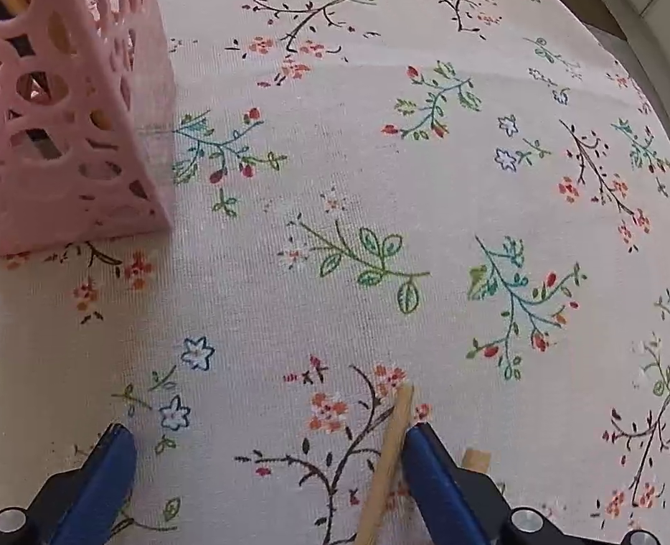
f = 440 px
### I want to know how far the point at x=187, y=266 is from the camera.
From where the picture was taken, the point at x=187, y=266 is about 12.3 cm away.

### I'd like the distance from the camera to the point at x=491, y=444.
In camera coordinates, the point at x=491, y=444 has a depth of 11.9 cm.

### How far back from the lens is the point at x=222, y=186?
The point at x=222, y=186 lies at roughly 13.3 cm from the camera.

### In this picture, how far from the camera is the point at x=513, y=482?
The point at x=513, y=482 has a depth from the camera of 11.7 cm.

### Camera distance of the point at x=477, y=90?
The point at x=477, y=90 is at a depth of 16.5 cm.

